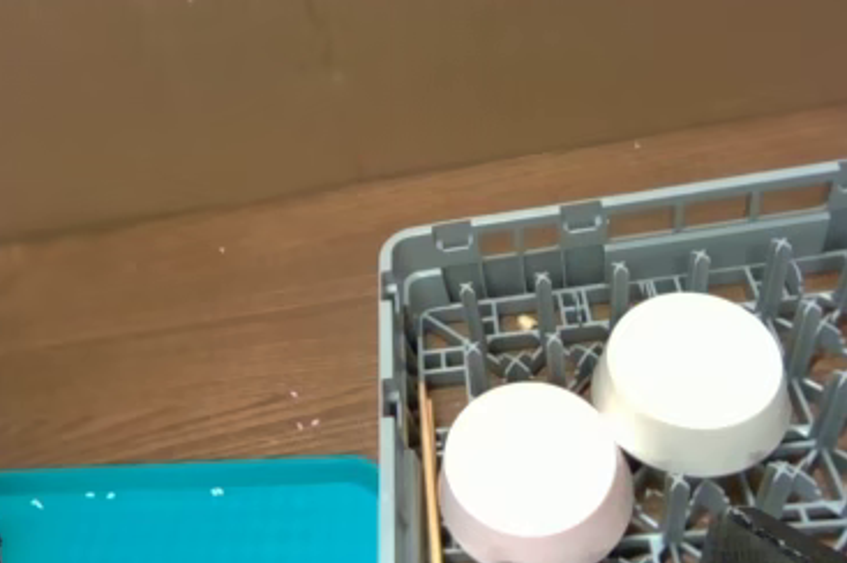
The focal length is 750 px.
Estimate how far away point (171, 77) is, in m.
0.702
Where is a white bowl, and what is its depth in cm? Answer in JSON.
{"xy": [534, 471], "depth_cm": 42.5}
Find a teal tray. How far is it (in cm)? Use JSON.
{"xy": [201, 561], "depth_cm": 54.2}
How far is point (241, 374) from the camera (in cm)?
65.3
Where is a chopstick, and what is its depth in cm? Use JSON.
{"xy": [428, 409], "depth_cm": 55.8}
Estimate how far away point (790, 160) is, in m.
0.654
